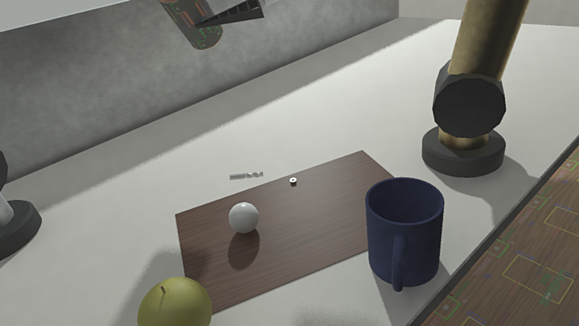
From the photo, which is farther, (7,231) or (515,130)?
(515,130)

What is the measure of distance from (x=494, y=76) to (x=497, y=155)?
11.9 centimetres

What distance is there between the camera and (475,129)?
20.30 inches

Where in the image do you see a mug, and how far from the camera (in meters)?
(414, 237), 0.369 meters

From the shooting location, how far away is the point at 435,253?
39.6 cm

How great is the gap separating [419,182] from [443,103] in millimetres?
156

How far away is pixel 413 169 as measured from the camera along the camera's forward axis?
59.5 cm

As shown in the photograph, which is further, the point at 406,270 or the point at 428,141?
the point at 428,141

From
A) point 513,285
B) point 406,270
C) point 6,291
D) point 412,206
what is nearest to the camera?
point 406,270

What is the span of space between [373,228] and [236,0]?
81.4cm

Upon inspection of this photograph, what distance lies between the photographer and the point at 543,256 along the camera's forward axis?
130.4cm

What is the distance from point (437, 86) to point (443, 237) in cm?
21.7

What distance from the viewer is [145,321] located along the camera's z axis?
357mm

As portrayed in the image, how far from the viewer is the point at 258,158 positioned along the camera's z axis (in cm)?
69.8

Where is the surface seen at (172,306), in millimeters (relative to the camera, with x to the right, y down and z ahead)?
(-113, 139, 358)

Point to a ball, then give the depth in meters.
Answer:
[243, 217], 0.502 meters

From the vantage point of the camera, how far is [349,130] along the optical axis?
73.5 centimetres

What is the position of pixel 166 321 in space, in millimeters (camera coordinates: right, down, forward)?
(-117, 151, 352)

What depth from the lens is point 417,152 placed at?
633 millimetres
